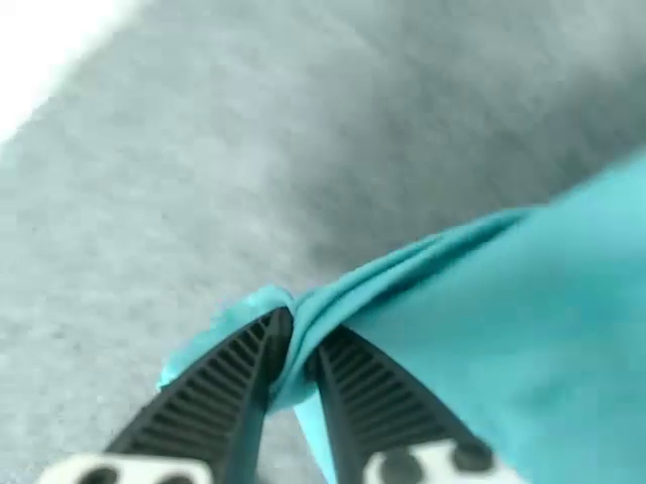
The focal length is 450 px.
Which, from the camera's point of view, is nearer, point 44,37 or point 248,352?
point 248,352

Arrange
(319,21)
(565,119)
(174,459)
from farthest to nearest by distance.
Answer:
(319,21)
(565,119)
(174,459)

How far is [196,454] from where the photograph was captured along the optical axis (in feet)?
0.261

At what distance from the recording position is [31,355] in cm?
26.8

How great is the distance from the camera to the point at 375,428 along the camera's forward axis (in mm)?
86

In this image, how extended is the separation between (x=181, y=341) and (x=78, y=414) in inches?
3.22

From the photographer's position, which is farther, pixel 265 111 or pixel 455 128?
pixel 265 111

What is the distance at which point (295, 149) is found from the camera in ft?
0.707

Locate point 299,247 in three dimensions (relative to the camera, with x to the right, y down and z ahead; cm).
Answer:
(-1.1, 0.2, 21.6)

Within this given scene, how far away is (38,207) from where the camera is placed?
0.264 metres

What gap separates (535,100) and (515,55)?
0.066 ft

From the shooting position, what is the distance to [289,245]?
0.714 ft

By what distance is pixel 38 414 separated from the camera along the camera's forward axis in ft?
0.873

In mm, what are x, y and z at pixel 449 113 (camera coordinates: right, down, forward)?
(54, -55, 194)

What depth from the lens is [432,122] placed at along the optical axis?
19.6 centimetres

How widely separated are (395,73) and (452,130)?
1.42 inches

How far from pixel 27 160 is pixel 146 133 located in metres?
0.084

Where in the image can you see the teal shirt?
(525, 323)
